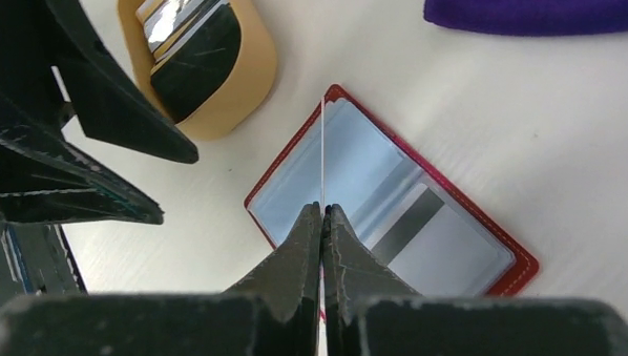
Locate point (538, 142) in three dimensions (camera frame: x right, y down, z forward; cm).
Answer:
(11.1, -1.8, 21.9)

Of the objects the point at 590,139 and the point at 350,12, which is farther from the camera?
the point at 350,12

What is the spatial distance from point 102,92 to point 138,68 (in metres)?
0.103

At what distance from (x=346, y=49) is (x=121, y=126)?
0.148 metres

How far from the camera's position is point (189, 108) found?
1.095 ft

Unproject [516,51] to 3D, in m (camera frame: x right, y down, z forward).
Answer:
(0.107, -0.067, 0.235)

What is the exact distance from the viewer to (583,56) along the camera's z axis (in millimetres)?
216

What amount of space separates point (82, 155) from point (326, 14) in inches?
7.22

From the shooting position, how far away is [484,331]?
0.105 feet

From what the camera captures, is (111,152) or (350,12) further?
(111,152)

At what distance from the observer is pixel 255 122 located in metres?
0.328

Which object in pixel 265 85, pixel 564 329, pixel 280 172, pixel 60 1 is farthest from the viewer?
pixel 265 85

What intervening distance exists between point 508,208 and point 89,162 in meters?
0.206

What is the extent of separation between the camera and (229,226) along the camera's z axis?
0.319 metres

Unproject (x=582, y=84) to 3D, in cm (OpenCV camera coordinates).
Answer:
(13.0, -4.5, 21.4)

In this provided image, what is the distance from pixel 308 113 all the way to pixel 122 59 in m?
0.244

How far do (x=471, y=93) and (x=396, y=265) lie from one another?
0.331ft

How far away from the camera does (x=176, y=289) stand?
334 mm

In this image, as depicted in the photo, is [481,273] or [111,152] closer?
[481,273]

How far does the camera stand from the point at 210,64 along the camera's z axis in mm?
325

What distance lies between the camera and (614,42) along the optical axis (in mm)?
209

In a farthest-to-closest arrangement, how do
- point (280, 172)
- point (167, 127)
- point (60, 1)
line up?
point (280, 172) > point (167, 127) > point (60, 1)

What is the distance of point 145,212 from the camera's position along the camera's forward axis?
0.240 m
